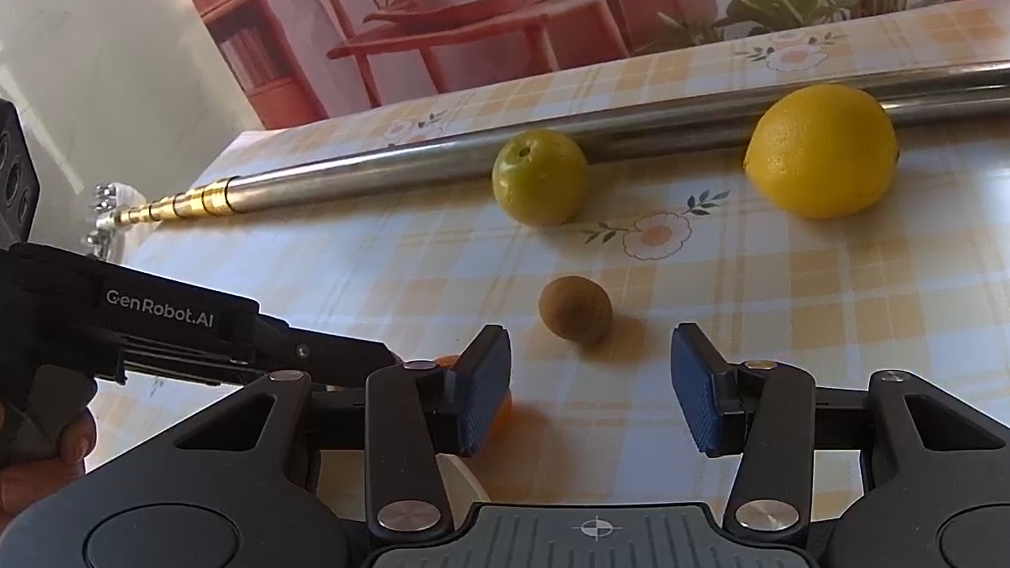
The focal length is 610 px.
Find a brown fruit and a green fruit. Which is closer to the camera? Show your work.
Brown fruit: at (575, 310), depth ≈ 22.7 cm
Green fruit: at (541, 178), depth ≈ 28.0 cm
Comparison: 22.7 < 28.0
Closer to the camera: brown fruit
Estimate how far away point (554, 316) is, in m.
0.230
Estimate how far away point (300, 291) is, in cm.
32.9
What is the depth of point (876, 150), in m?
0.212
